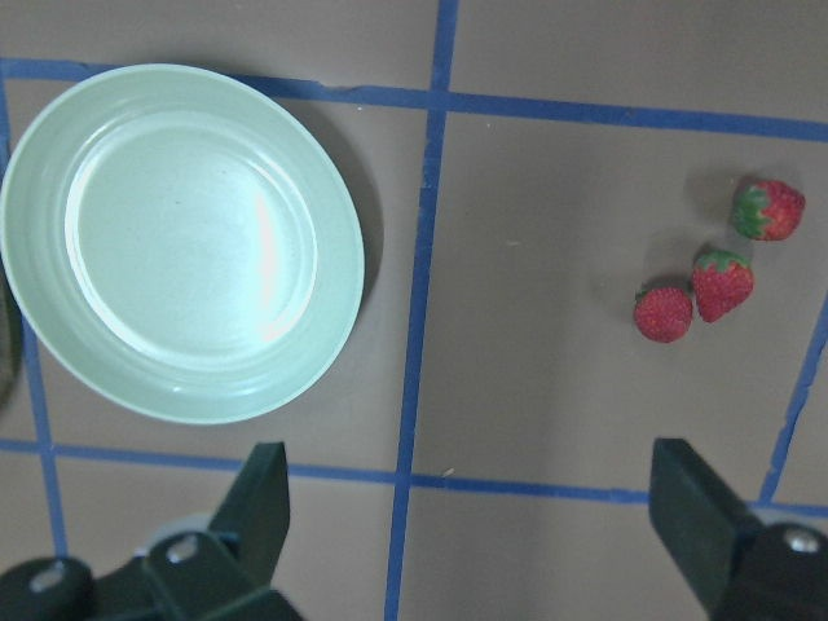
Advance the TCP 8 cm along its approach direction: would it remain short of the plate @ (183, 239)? yes
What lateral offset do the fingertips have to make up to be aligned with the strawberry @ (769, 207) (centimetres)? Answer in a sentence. The horizontal offset in the image from the tool tip to the strawberry @ (769, 207) is 15.9 cm right.
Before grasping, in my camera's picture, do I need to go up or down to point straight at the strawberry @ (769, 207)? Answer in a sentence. Pointing the TCP at the strawberry @ (769, 207) means moving it in the image up.
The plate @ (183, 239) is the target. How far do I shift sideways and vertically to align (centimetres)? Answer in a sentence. For a straight-on approach to the plate @ (183, 239), shift the end effector 15.2 cm left and 3.8 cm up.
